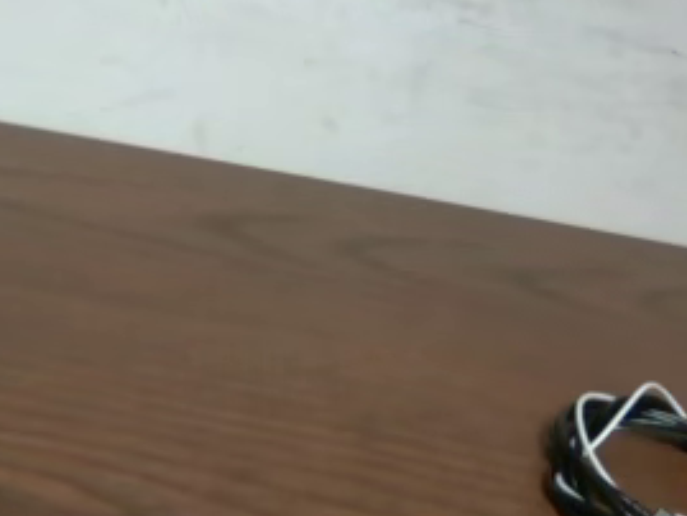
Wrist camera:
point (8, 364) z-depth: 0.371m
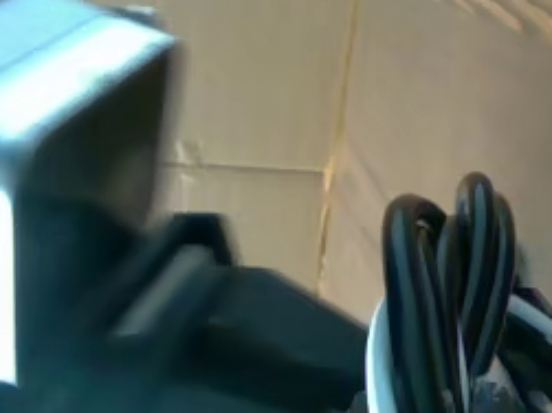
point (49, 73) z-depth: 0.103m
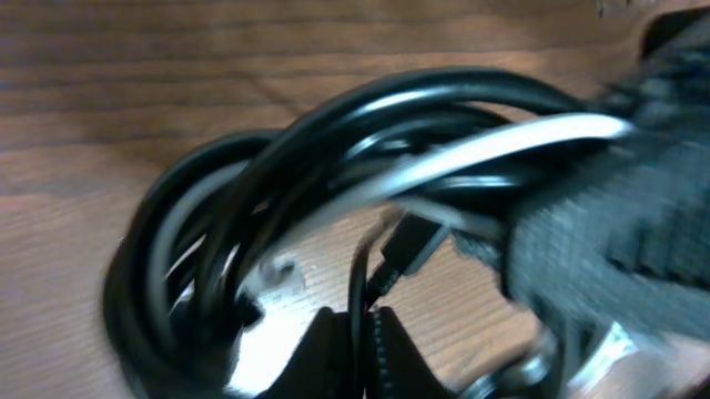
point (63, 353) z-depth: 0.161m
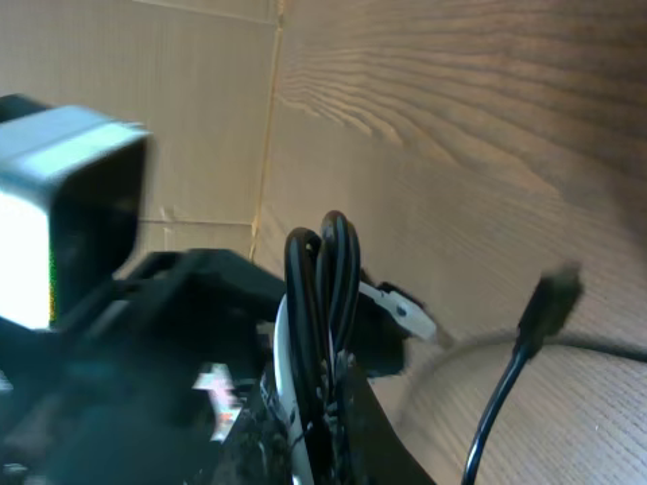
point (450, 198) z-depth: 0.300m
